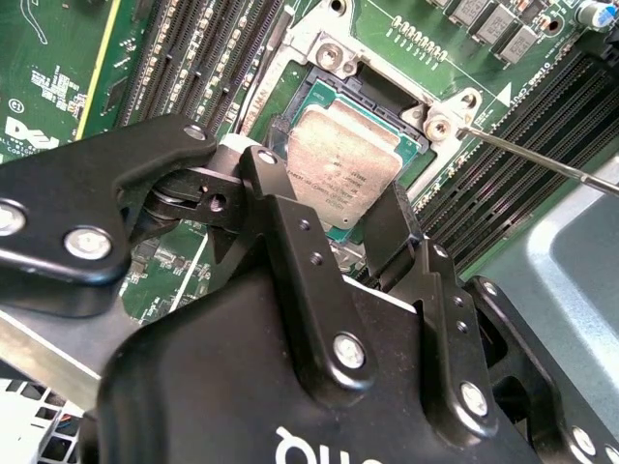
Compared with the surface at (104,64), is the surface at (282,353) closer to the camera? yes
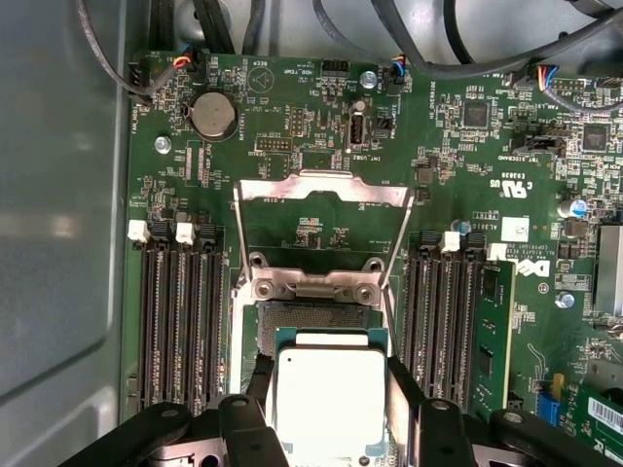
Compared with the surface at (485,453), is the surface at (338,293) closer to the camera? no
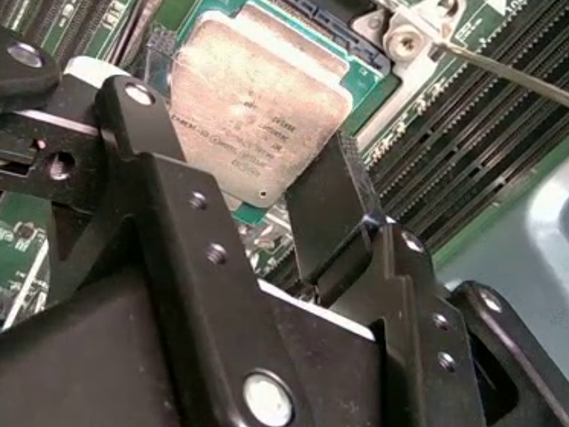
Compared with the surface at (89,17), is the surface at (116,243) closer to the camera? yes
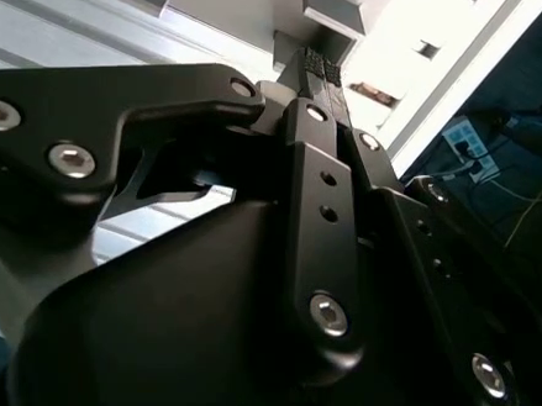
Compared with the surface at (140,147), is the surface at (316,397) closer to the camera? yes
